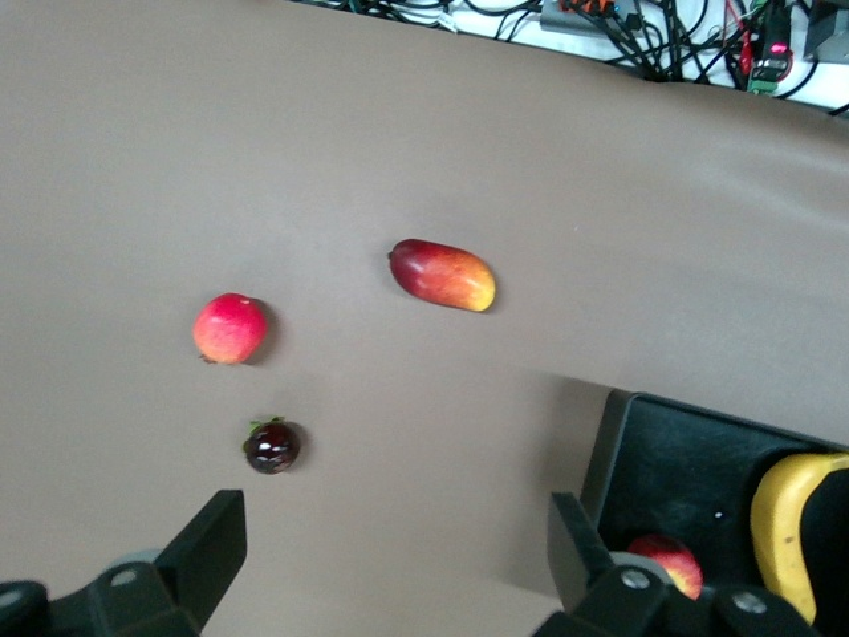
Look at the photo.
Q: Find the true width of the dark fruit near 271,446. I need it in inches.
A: 2.4 in
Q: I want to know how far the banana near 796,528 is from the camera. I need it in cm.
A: 52.7 cm
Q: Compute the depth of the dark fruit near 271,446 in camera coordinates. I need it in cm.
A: 57.5 cm
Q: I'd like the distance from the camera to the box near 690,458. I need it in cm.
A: 57.4 cm
